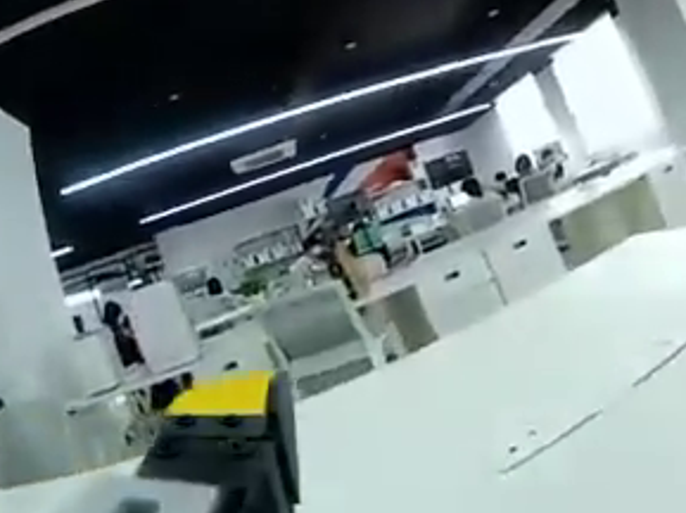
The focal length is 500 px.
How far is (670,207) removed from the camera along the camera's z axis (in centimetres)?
270.1

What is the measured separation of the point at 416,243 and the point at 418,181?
66.5 centimetres

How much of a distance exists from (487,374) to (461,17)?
4.40 m

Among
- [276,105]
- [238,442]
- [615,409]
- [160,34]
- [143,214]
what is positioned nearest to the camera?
[238,442]

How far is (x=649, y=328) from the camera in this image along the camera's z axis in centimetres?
59.7

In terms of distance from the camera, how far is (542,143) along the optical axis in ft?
17.04

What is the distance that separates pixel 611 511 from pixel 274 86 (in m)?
4.57

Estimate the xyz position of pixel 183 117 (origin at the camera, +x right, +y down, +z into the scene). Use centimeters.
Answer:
(-152.5, -116.0, 436.7)

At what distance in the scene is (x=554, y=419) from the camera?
1.693 ft

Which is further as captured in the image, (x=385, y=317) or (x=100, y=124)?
(x=100, y=124)

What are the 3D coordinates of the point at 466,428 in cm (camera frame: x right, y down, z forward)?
(14.1, 22.4, 60.5)

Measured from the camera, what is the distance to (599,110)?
4.93 meters

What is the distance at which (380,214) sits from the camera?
5.34 metres

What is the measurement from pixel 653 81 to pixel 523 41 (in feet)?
5.33

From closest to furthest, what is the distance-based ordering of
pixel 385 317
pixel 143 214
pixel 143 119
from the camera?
pixel 385 317 → pixel 143 119 → pixel 143 214

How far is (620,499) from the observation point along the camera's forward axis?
1.065 ft

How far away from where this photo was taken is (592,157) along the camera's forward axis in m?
5.05

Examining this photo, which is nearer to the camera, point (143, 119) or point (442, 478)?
point (442, 478)

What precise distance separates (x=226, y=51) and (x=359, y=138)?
7.169 ft

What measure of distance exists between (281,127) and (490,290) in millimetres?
3367

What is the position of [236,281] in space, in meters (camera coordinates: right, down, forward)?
(-1.179, 0.304, 5.423)

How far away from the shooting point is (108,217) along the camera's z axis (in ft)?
17.91

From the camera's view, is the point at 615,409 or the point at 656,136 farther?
the point at 656,136
